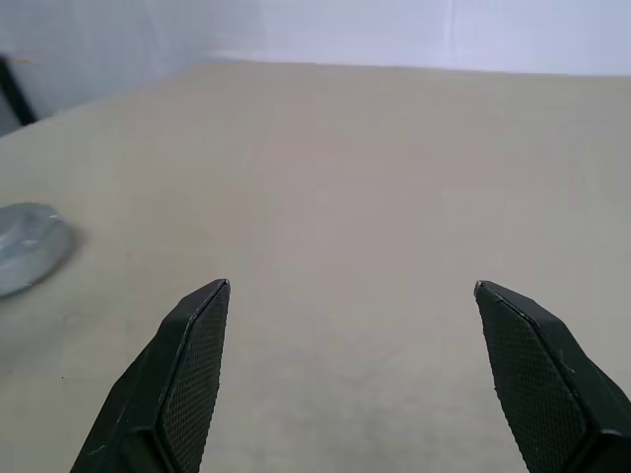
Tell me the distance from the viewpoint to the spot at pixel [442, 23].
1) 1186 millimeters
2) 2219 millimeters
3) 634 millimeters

3

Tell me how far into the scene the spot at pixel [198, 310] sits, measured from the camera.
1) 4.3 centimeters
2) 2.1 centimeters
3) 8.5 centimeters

3

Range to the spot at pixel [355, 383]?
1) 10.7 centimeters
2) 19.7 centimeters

2

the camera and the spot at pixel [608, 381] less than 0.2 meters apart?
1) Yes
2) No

1

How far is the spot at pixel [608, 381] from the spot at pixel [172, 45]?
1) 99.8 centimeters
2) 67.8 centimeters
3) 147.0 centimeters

1

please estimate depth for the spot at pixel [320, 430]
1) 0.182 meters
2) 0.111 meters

1

